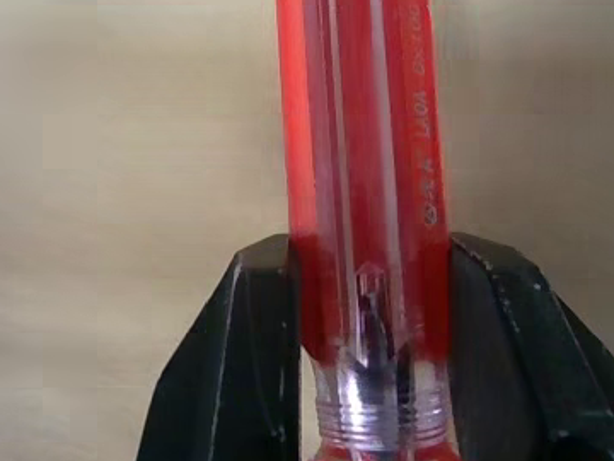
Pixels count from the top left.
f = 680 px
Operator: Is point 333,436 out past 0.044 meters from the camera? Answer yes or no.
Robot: Yes
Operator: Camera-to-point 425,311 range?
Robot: I'd estimate 0.095 meters.
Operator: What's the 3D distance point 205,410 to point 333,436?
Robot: The distance is about 0.036 meters.
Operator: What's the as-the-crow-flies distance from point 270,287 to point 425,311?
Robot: Somewhere around 0.026 meters.
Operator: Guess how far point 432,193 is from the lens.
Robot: Approximately 0.095 meters.
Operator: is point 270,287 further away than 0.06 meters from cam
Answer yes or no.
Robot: Yes
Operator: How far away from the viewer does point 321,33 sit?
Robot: Roughly 0.094 meters from the viewpoint.
